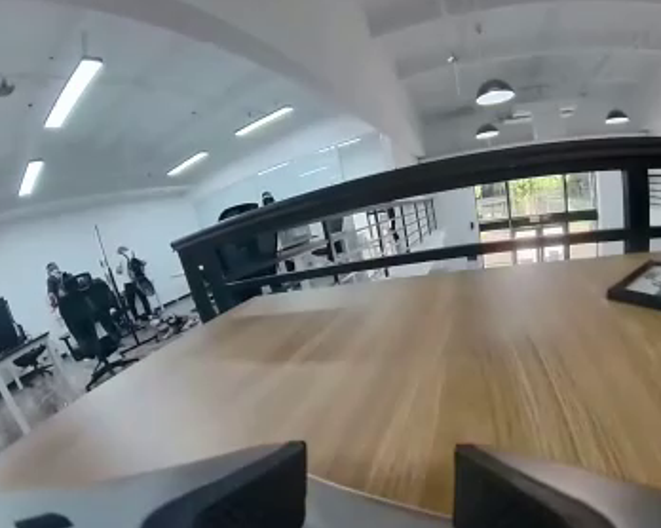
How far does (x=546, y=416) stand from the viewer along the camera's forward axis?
15.8 centimetres

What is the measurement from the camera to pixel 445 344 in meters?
0.315

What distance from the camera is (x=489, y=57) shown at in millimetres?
4390

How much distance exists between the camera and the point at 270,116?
4879 mm

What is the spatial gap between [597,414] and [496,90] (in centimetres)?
430.6

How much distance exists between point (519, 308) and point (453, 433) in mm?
256

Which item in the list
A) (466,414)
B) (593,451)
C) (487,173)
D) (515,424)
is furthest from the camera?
(487,173)

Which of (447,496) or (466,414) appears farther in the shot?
(466,414)

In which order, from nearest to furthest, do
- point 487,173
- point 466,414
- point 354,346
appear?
point 466,414
point 354,346
point 487,173

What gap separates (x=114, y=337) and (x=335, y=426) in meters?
3.326

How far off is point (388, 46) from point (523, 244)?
204.61 inches

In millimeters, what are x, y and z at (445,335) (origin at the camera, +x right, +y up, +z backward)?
(148, -90, -339)

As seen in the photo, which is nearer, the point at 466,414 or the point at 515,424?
the point at 515,424

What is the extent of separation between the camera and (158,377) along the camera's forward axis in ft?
1.477

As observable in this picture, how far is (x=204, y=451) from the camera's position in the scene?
0.760ft

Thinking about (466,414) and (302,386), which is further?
(302,386)

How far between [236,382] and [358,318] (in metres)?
0.230

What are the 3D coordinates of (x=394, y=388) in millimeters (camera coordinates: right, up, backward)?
(62, -123, -260)

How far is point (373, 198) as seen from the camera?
2.617 ft

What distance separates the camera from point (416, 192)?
2.455 feet

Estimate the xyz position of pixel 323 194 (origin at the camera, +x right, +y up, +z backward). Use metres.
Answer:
(-0.021, 0.207, -0.853)

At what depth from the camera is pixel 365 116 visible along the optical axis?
145.92 inches

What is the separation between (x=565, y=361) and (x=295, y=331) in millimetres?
414
